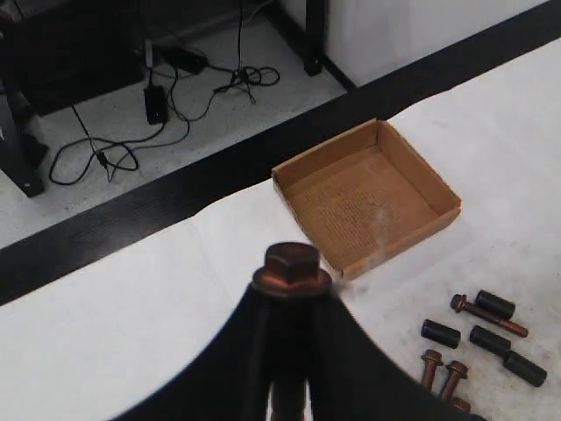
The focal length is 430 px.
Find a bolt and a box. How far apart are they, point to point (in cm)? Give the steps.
Bolt: pixel (291, 266), depth ≈ 10.3 cm
Box: pixel (411, 171), depth ≈ 52.0 cm
Gap across the image ≈ 15.9 cm
Depth gap = 52.0 − 10.3 = 41.7 cm
Distance = √(gap across the image² + depth gap²) = √(15.9² + 41.7²) = 44.6 cm
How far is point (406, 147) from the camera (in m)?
0.515
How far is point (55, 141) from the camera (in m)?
1.525
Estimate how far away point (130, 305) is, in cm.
46.9
